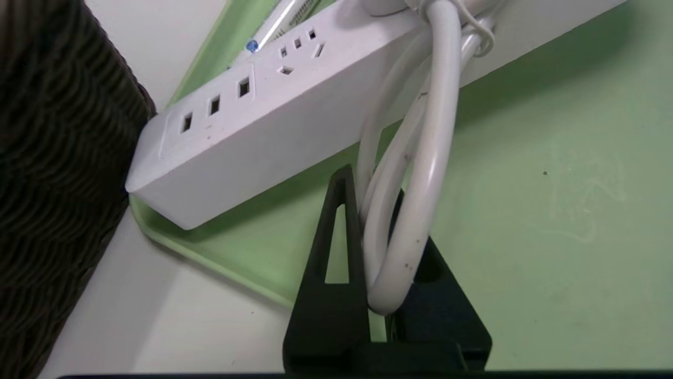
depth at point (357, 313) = 3 in
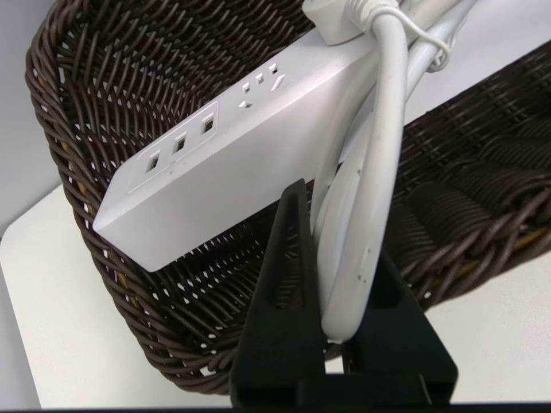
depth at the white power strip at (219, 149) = 6 in
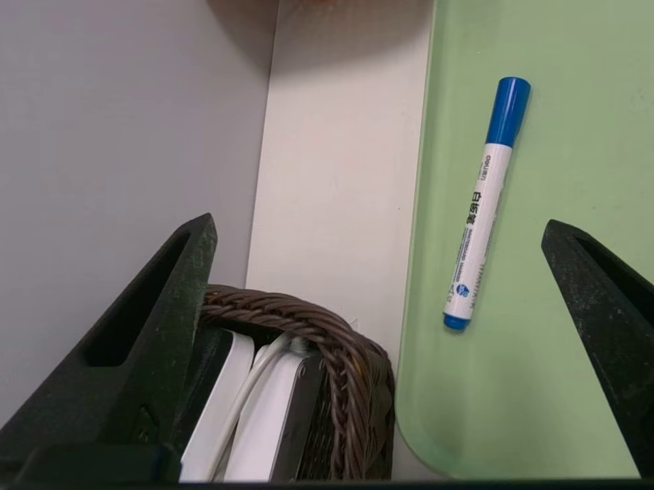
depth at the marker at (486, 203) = 9 in
